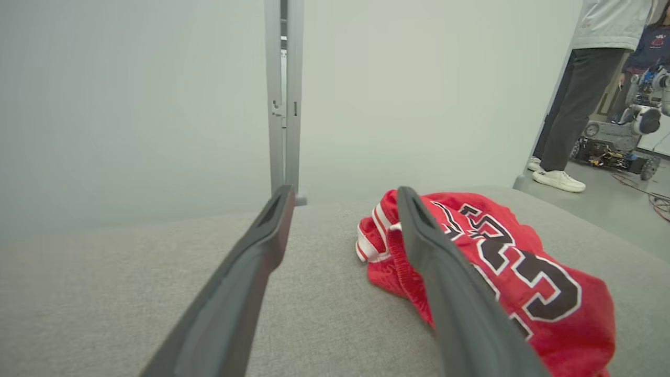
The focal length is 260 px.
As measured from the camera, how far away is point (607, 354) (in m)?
0.166

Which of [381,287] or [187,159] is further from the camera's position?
[187,159]

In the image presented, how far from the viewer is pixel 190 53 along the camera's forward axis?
0.523m

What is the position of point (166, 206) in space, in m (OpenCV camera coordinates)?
(-0.421, 0.064, 0.636)

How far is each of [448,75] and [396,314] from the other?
724 millimetres

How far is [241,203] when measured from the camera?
700 millimetres

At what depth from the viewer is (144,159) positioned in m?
0.576

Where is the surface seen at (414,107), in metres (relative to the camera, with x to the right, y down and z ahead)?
(0.236, -0.216, 0.757)

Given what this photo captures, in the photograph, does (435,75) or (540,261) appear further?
(435,75)

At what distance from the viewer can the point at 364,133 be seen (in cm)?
73.9

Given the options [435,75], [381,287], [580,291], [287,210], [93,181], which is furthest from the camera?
[435,75]

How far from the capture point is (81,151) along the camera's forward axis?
52.6 cm

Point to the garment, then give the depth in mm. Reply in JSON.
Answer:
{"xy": [497, 262], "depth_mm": 189}

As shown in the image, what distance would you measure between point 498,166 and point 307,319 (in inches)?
40.49

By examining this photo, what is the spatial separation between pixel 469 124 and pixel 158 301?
929mm

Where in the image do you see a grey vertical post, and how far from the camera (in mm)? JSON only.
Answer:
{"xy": [282, 94], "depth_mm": 626}

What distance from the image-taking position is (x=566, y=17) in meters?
0.812

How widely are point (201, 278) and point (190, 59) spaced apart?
1.537 feet

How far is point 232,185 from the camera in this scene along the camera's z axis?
2.199ft
